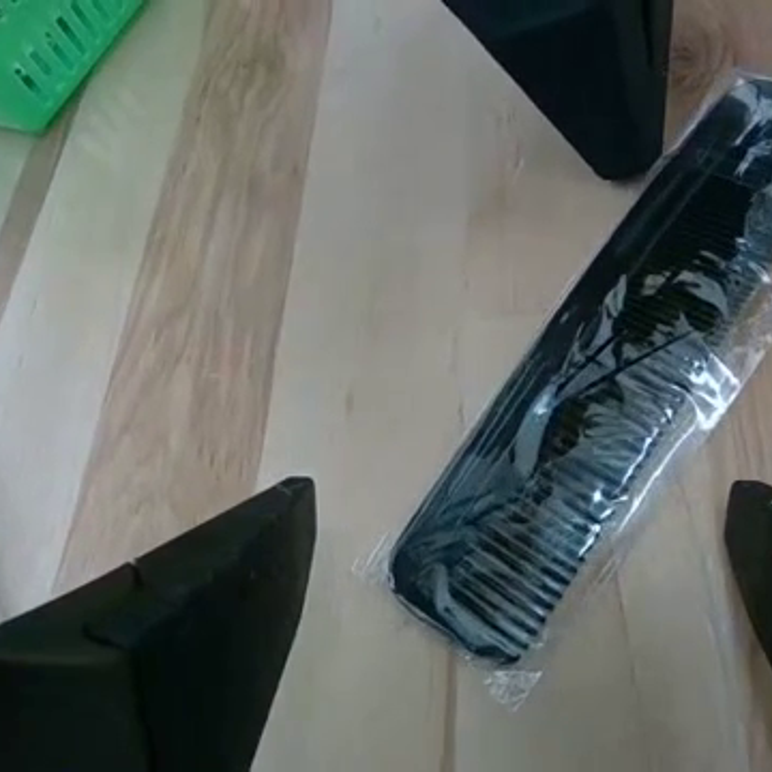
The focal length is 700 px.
[request] The black comb at 620,382 is on the left or the right of the end effector?
[reply] right
[request] Do the fingers need to come up or go down in the wrist cam's view to aim at the black comb at 620,382?
[reply] up
[request] How far must the end effector move forward until its tips are level with the black comb at 620,382 in centimetres?
[reply] 2.4 centimetres
